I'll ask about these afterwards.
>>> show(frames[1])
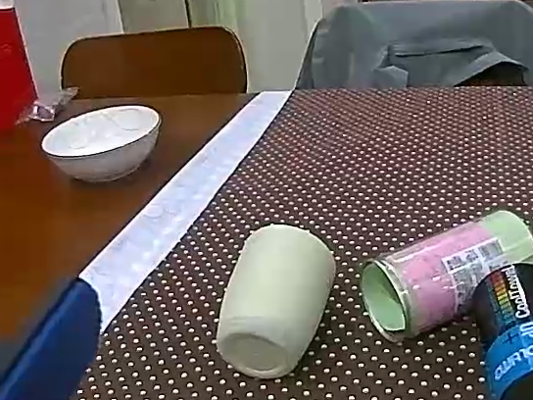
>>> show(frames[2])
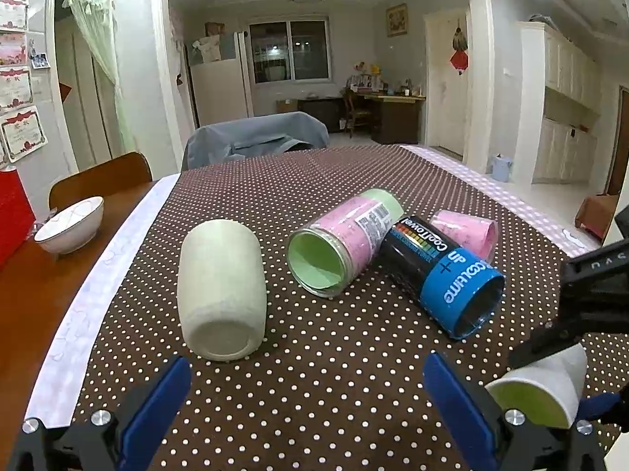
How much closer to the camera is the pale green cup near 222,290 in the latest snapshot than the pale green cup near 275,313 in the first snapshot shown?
20 cm
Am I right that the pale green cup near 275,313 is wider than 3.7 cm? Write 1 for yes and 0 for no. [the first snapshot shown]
1
